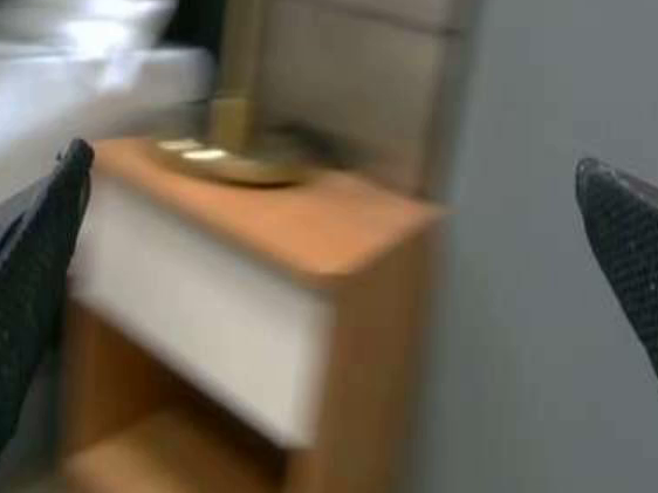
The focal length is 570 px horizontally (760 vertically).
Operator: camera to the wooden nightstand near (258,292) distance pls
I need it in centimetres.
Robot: It's about 63.1 cm away.
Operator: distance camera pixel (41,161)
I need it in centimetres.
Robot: 70.9 cm from the camera.
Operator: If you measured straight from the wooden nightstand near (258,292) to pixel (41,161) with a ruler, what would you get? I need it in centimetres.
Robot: Approximately 32.3 cm.
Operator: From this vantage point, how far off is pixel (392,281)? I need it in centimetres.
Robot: I'd estimate 71.8 cm.
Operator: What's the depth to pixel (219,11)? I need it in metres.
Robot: Estimated at 0.952 m.
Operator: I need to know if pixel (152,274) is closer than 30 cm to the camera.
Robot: no
